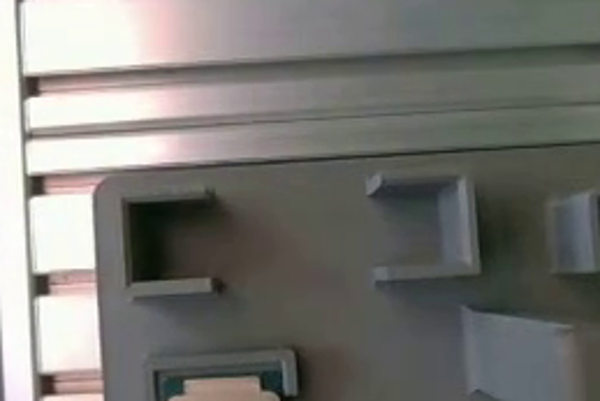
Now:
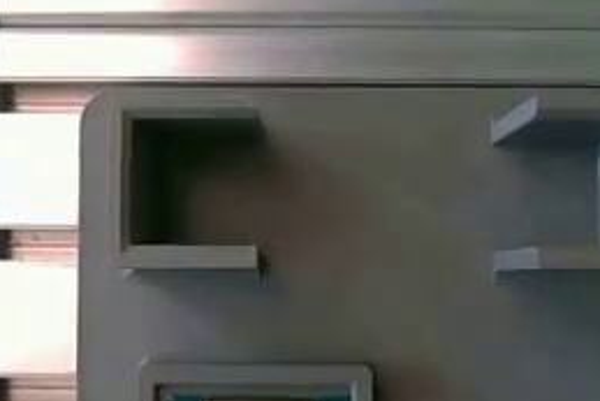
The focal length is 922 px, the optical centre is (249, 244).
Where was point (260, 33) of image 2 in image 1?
[212, 130]
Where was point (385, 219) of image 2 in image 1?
[300, 251]
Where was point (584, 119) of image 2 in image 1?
[413, 183]
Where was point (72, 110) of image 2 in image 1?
[86, 190]
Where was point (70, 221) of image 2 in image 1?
[89, 266]
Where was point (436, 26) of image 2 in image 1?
[328, 118]
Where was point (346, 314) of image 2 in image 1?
[278, 316]
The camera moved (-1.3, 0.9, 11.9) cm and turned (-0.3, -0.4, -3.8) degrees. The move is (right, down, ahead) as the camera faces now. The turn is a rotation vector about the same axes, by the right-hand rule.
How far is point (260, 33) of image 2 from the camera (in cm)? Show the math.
In image 1: (212, 130)
Lens distortion: small
Corrected for the turn = (212, 130) rotated by (0.3, 0.4, 3.8) degrees = (226, 123)
Parallax in y = 123 − 33 = 90 px
Pixels from centre = 123 − 244 = -121 px
Depth = (focal length × move down − pixels from centre × move ahead) / parallax = (922 × 0.9 − (-121) × 11.9) / 90 = (829.8 − (-1439.9)) / 90 = 2269.7 / 90 = 25.2 cm
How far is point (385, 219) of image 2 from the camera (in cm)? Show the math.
In image 1: (300, 251)
Lens distortion: small
Corrected for the turn = (300, 251) rotated by (0.3, 0.4, 3.8) degrees = (306, 250)
Parallax in x = 306 − 385 = -79 px
Pixels from centre = 306 − 249 = 57 px
Depth = (focal length × move right − pixels from centre × move ahead) / parallax = (922 × (-1.3) − 57 × 11.9) / (-79) = (-1198.6 − 678.3) / (-79) = -1876.9 / (-79) = 23.8 cm
